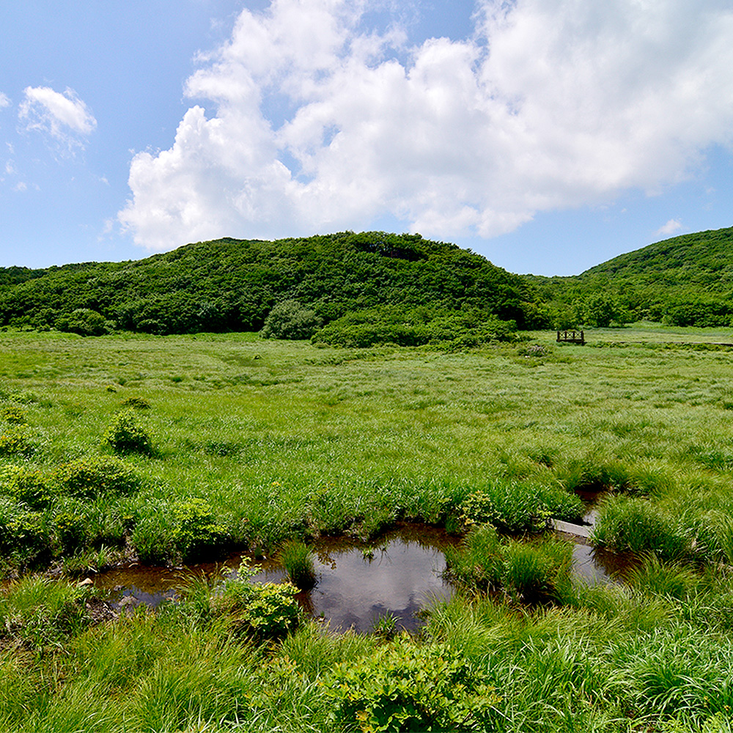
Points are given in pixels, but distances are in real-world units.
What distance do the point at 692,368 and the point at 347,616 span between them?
3863 cm

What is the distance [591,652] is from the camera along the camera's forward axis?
4301mm

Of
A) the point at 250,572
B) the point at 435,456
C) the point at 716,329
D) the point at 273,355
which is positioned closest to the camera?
the point at 250,572

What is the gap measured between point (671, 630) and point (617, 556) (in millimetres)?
2228

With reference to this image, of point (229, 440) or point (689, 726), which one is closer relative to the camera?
point (689, 726)

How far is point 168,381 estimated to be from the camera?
2605 cm

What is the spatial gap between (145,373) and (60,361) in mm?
8940

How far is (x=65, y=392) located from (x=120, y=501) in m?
14.7

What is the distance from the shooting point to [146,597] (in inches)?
223

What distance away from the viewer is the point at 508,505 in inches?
311

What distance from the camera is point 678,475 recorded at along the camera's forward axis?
8.89m

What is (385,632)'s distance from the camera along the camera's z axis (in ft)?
16.7

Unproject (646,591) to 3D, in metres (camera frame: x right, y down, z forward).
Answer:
(3.66, 2.95, 5.41)

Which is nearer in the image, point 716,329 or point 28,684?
point 28,684

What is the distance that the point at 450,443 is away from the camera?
12.6 meters

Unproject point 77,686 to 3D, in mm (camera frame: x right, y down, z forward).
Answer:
(-2549, 2820, 3641)

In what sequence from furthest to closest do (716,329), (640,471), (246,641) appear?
(716,329), (640,471), (246,641)

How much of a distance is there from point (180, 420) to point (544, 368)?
31103 millimetres

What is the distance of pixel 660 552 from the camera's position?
6.46 meters

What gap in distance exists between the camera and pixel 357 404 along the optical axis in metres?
20.1

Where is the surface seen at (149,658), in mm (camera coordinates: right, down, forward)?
(-2198, 2964, 4191)

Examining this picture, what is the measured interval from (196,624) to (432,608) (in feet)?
9.54
